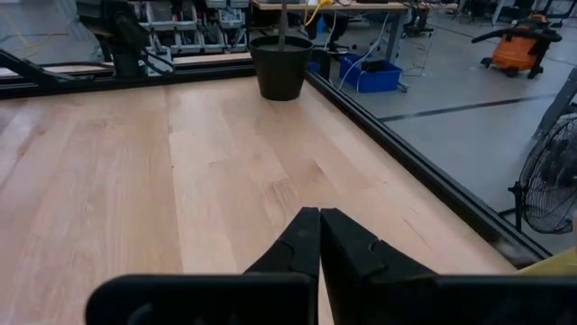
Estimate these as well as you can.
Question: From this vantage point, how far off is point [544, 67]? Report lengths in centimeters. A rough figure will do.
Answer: The camera is 368 cm from point [544, 67].

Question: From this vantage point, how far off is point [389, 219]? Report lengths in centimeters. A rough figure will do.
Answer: The camera is 33 cm from point [389, 219].

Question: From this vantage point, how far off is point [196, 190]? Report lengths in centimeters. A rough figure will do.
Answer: The camera is 35 cm from point [196, 190].

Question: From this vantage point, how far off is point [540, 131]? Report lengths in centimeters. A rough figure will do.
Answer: The camera is 223 cm from point [540, 131].

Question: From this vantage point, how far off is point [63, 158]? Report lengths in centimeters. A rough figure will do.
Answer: The camera is 39 cm from point [63, 158].

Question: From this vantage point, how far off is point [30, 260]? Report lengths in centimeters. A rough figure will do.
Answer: The camera is 27 cm from point [30, 260].

